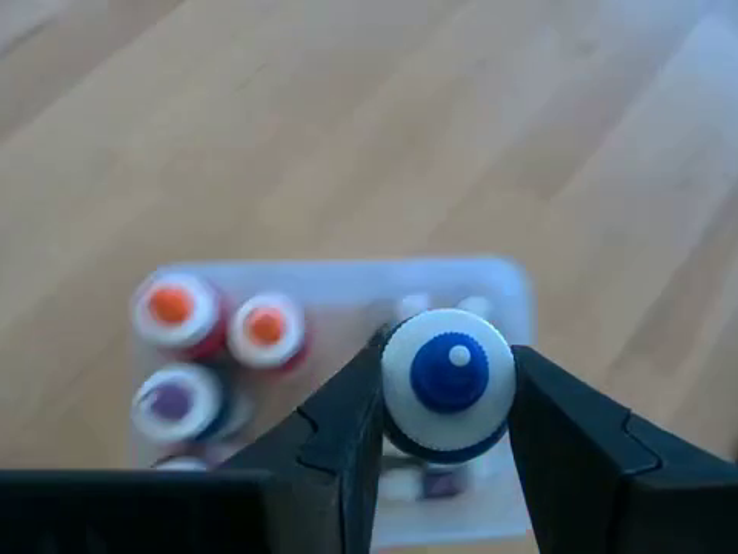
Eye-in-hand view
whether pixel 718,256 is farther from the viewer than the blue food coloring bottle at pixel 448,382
Yep.
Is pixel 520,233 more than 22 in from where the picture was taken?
Nope.
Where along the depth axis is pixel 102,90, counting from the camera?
Estimated at 327 mm.
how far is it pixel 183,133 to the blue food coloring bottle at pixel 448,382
approx 291 mm
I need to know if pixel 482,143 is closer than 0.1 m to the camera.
Nope.
